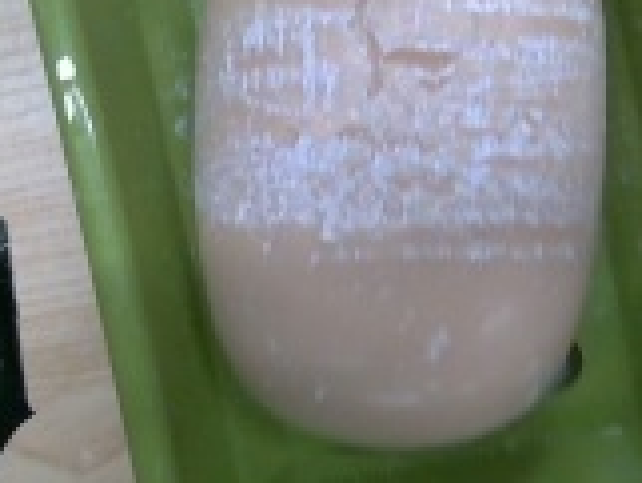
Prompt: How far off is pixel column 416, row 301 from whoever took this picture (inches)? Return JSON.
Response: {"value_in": 4.6}

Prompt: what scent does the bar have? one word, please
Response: Unknown

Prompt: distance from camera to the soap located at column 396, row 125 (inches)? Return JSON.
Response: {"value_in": 4.4}

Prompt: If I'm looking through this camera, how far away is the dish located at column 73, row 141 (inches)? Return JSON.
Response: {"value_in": 4.9}

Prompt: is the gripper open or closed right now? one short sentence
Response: I can't tell, since the gripper's jaws can't be clearly made out in this view.

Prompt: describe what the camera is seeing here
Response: A pale pinkish bar that looks like soap, cracked and covered in whitish residue on its upper part, sits in a green dish. The dish rests on a light wood-grain surface, and a bit of something dark shows at the left edge.

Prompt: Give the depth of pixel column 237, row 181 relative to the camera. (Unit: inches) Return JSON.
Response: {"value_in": 4.7}

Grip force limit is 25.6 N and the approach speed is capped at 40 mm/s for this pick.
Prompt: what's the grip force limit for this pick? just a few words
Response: 25.6 N

